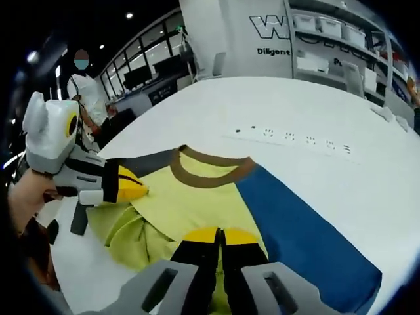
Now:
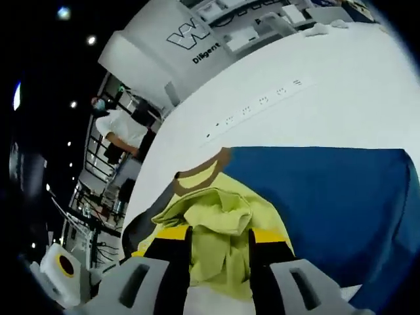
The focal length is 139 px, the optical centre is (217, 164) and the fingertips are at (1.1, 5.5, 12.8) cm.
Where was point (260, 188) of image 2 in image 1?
[263, 227]
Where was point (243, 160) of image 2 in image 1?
[261, 185]
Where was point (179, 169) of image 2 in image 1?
[187, 143]
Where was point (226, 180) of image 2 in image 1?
[234, 196]
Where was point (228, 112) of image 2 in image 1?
[268, 123]
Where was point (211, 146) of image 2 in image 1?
[235, 144]
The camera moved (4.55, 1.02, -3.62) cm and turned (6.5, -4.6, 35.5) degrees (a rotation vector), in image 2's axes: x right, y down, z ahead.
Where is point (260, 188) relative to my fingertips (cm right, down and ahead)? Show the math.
Match in image 1: (263, 227)
Lens distortion: too large to triangulate
Estimated depth: about 15.3 cm
Right of the camera: about 5.0 cm
Down from the camera: about 2.8 cm
From the fingertips = (right, down, depth) - fingertips = (5.0, 2.8, 15.3) - (1.1, 5.5, 12.8) = (3.9, -2.7, 2.5) cm
Between the fingers? no
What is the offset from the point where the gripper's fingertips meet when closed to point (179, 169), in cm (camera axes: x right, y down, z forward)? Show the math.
Match in image 1: (187, 143)
Lens distortion: small
Without the rotation = (187, 143) rotated by (-6.5, 4.6, -35.5) degrees = (196, 176)
Parallax in x = 196 - 179 = 17 px
Pixels from centre = 196 - 217 = -21 px
Depth = (focal length * move right - pixels from centre * move ahead) / parallax = (139 * 4.55 - (-21) * (-3.62)) / 17 = (632.45 - 76.02) / 17 = 556.43 / 17 = 32.7 cm
Right of the camera: about -9.2 cm
Down from the camera: about 1.3 cm
From the fingertips = (right, down, depth) - fingertips = (-9.2, 1.3, 32.7) - (1.1, 5.5, 12.8) = (-10.3, -4.2, 19.9) cm
Between the fingers? no
